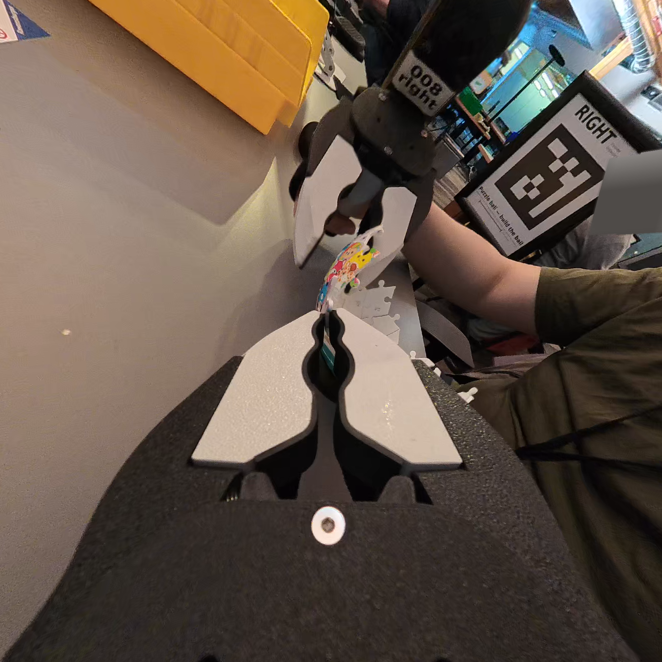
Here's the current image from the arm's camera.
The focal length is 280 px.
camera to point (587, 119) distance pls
~55.5 centimetres
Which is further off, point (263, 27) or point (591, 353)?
point (591, 353)
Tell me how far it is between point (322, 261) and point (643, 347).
~37.0 centimetres
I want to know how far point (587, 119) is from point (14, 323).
~88.8 centimetres
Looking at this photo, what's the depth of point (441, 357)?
~65.0 centimetres
